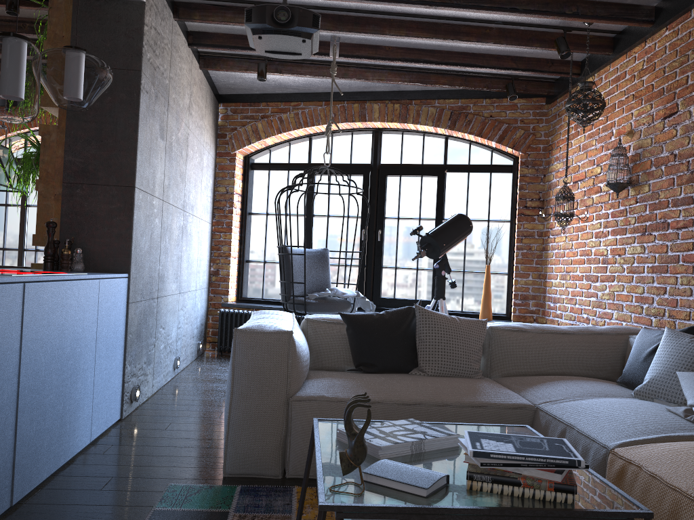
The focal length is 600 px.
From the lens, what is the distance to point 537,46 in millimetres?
4339

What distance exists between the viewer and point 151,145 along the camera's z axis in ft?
12.3

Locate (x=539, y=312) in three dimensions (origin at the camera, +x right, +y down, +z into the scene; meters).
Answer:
(1.80, 0.45, 5.60)

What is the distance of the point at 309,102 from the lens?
20.3 feet

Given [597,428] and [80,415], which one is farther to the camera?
[80,415]

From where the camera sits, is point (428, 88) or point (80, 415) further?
point (428, 88)

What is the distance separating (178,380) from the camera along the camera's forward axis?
15.4 ft

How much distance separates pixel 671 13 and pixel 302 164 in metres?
3.75

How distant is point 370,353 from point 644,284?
6.55 ft

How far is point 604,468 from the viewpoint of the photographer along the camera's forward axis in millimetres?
2073

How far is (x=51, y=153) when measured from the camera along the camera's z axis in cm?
357

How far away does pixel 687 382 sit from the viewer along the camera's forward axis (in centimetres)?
244

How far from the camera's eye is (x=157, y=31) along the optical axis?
12.3 feet

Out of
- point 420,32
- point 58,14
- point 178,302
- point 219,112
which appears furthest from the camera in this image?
point 219,112

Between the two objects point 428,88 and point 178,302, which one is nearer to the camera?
point 178,302

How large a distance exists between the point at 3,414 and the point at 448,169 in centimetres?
484

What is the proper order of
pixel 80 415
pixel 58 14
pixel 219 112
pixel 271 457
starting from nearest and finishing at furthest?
pixel 271 457 → pixel 80 415 → pixel 58 14 → pixel 219 112

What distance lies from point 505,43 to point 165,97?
7.94ft

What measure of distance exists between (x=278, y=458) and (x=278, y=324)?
0.60 m

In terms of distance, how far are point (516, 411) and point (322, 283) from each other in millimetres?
2426

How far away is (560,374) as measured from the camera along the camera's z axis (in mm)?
3394

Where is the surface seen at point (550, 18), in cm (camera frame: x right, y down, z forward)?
(131, -158, 386)

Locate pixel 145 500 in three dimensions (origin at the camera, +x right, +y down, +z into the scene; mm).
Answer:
(-774, 910, 2307)
